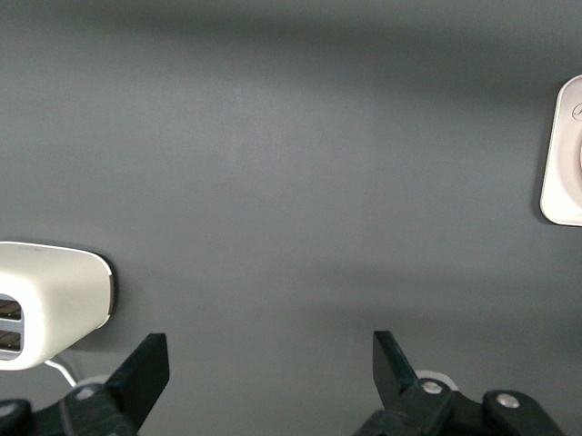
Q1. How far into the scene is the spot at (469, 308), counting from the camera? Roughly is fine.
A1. about 22 inches

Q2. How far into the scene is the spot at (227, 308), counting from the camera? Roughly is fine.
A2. about 23 inches

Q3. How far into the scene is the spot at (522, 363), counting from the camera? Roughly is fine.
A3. about 23 inches

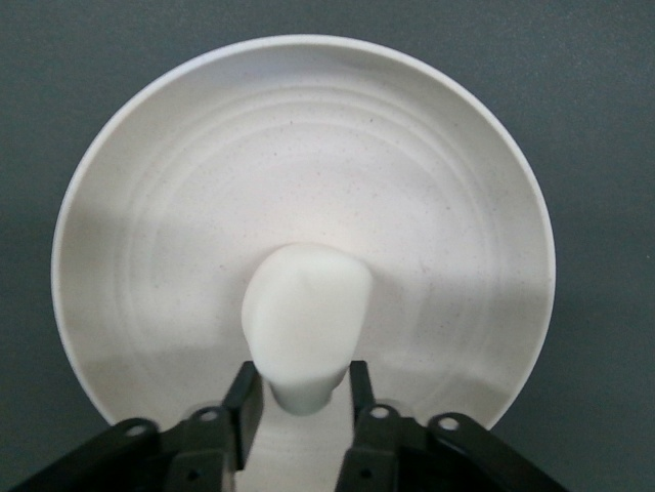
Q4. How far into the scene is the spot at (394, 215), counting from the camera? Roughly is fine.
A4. about 7 inches

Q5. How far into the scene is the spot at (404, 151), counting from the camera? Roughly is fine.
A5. about 6 inches

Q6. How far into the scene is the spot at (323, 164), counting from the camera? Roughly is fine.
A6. about 6 inches

